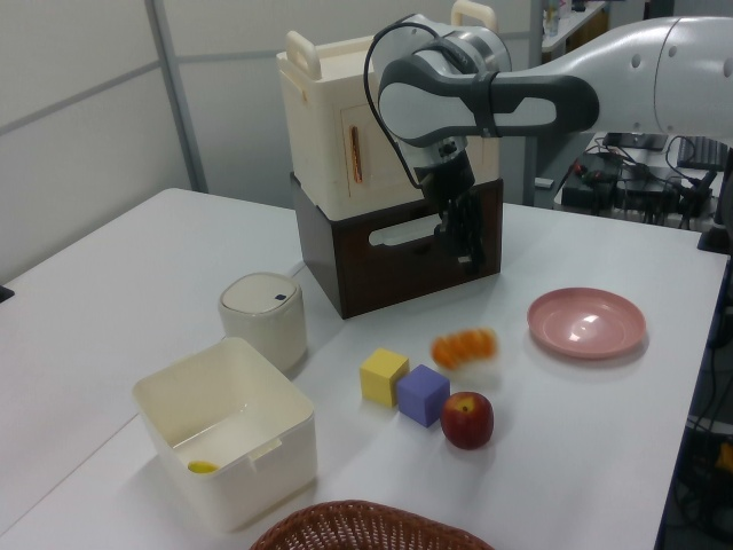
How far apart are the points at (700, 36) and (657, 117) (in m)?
0.077
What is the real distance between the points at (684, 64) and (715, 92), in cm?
3.7
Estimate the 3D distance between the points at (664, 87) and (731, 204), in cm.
12.4
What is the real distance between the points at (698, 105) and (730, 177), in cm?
7.3
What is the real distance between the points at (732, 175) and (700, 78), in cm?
9.2
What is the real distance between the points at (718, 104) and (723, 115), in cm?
1.1
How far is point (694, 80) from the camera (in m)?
0.620
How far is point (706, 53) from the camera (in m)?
0.613
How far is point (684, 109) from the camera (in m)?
0.637
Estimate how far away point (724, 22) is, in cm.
62.4
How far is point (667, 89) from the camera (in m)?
0.637
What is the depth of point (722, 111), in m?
0.619
